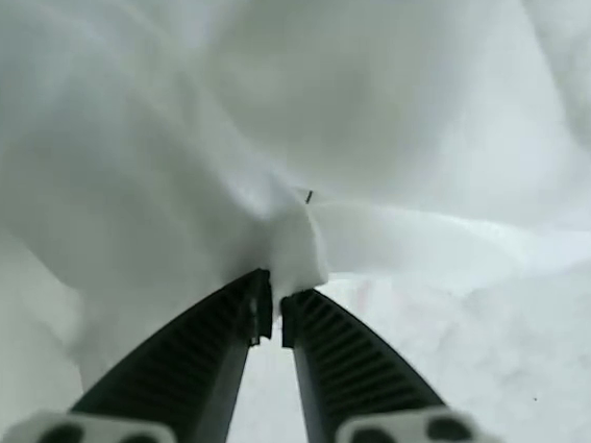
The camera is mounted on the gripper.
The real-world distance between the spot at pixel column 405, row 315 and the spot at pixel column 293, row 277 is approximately 48 millimeters.
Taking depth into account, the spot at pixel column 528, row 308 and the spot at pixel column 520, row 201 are 44 millimeters apart.
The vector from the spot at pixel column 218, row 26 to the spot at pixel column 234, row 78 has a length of 14 millimeters.
